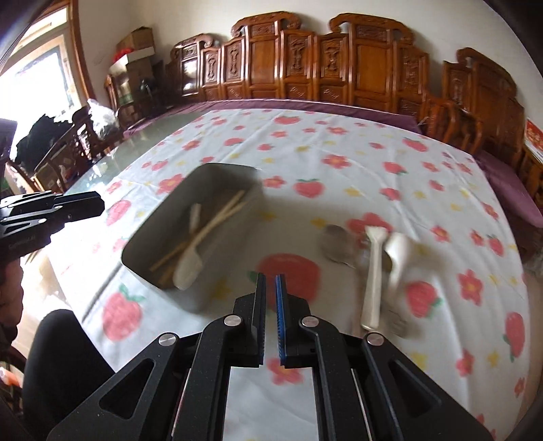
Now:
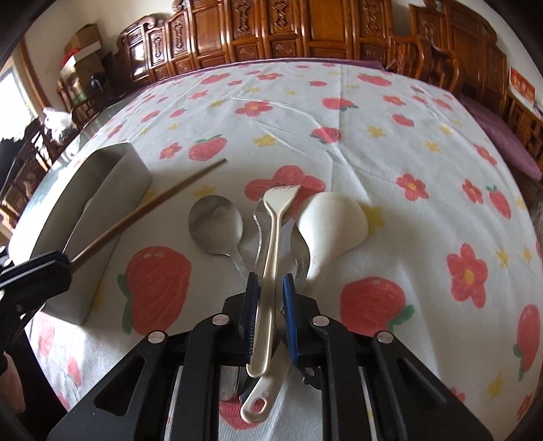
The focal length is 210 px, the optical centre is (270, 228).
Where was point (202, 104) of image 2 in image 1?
[287, 145]
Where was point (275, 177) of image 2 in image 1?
[364, 219]
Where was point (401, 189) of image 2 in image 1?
[435, 234]
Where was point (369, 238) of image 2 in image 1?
[418, 261]
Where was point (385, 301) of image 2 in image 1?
[427, 294]
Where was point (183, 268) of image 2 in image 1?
[314, 269]
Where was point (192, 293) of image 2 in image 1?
[323, 285]
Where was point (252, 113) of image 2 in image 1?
[336, 166]
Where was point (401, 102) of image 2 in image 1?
[435, 168]
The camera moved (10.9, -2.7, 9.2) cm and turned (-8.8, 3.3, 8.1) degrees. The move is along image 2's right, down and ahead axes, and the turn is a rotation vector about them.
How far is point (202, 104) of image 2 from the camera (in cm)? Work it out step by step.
Same point in image 1: (287, 145)
Lens distortion: too large to triangulate
Depth by eye ≈ 32.4 cm
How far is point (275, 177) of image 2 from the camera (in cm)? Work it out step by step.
Same point in image 1: (364, 219)
Lens distortion: too large to triangulate
Depth by eye ≈ 19.0 cm
